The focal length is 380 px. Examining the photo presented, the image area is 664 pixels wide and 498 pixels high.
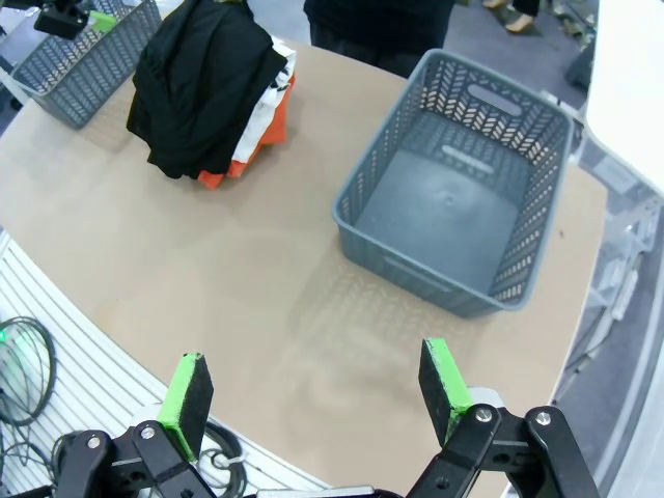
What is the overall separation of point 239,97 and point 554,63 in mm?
2183

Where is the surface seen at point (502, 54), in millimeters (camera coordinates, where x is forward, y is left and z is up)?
(1758, -958, 1149)

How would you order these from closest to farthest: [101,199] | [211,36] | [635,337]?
[211,36]
[101,199]
[635,337]

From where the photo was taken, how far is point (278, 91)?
0.427 m

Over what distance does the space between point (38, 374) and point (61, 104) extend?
531mm

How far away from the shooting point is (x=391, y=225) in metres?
0.502

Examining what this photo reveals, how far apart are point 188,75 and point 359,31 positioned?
474 millimetres

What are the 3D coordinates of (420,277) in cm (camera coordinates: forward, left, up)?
(40.2, -9.6, -2.0)

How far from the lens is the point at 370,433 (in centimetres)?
42.5

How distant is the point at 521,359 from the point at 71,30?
0.676 m

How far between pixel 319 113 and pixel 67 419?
0.734m

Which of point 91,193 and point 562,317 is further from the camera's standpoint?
point 91,193

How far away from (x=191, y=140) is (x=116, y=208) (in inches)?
8.46

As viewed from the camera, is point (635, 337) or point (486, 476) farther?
point (635, 337)

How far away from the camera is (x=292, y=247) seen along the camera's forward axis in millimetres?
500

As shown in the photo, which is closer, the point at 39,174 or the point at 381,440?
the point at 381,440

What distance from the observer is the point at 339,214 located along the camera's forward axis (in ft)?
1.301

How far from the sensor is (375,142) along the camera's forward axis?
408 millimetres

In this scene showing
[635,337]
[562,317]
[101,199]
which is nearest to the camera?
[562,317]

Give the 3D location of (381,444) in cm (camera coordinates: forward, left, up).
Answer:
(42.0, -6.0, -22.7)

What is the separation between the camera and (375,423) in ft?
1.406

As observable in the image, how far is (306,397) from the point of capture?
44.1 centimetres

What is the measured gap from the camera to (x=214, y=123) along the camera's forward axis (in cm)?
40.8
